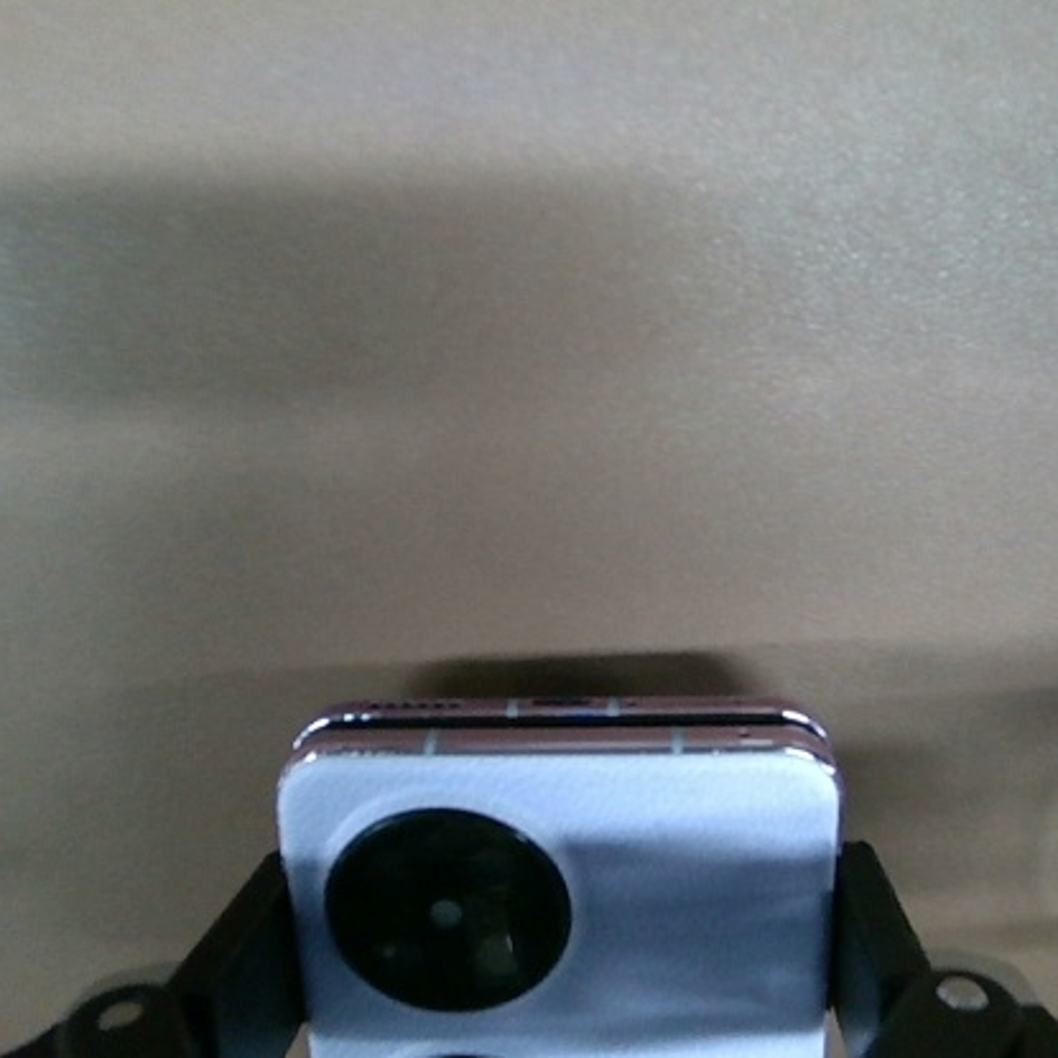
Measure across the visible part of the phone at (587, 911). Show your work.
Physical span ≈ 7.0 cm
Edges: (297, 911), (829, 911)
Apparent span = 829 − 297 = 532 px
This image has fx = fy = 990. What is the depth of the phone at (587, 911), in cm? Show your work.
Distance = focal length × physical span ÷ apparent span = 990 × 7.0 ÷ 532 = 13.0 cm
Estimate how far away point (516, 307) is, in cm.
13.8
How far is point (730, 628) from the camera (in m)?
0.151
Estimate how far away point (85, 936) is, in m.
0.156
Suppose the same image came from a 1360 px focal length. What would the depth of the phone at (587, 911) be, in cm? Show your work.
Distance = focal length × physical span ÷ apparent span = 1360 × 7.0 ÷ 532 = 17.9 cm
